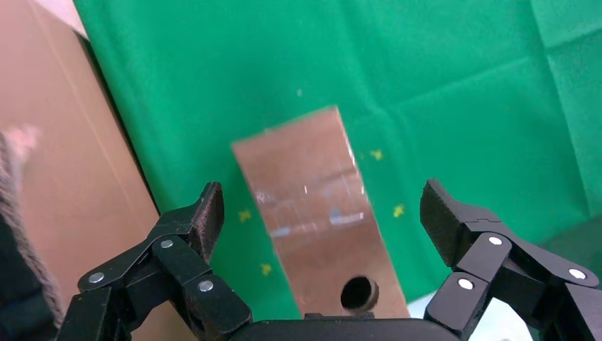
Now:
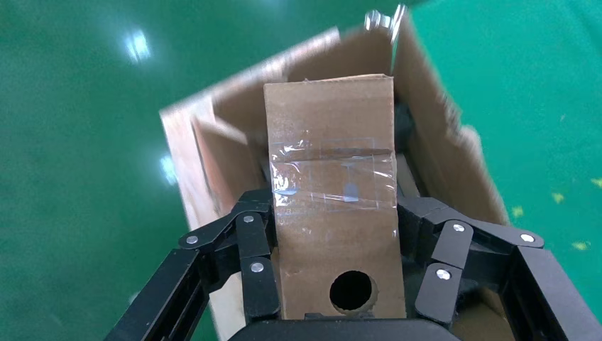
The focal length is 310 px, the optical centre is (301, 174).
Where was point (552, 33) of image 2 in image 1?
out of view
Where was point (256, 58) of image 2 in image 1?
out of view
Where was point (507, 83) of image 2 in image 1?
[231, 20]
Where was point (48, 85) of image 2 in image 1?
out of view
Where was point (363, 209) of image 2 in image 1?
moved
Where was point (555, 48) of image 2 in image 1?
out of view
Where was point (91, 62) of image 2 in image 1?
out of view
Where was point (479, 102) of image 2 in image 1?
[193, 46]
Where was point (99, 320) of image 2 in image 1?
out of view
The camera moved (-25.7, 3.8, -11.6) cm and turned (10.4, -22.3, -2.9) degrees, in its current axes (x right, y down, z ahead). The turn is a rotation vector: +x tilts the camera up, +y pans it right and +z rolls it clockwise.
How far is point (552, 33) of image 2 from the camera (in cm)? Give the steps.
Same point in image 1: out of view, so can't triangulate
Depth by eye ≈ 47.8 cm
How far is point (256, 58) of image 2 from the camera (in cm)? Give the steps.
Same point in image 1: out of view, so can't triangulate
Depth by eye ≈ 56.7 cm
